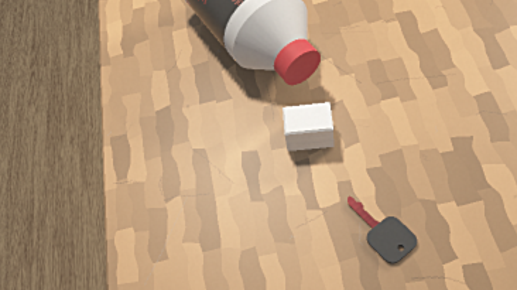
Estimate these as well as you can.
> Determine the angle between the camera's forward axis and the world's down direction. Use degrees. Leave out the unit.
30
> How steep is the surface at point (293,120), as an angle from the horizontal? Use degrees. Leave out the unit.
1
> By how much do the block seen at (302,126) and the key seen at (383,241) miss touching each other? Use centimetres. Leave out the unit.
4
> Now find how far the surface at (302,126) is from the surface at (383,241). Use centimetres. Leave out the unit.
9
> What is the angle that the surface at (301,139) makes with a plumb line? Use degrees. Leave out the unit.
2
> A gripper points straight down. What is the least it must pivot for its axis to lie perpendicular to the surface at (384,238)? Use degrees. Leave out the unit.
0
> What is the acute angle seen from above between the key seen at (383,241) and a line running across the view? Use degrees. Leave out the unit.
51
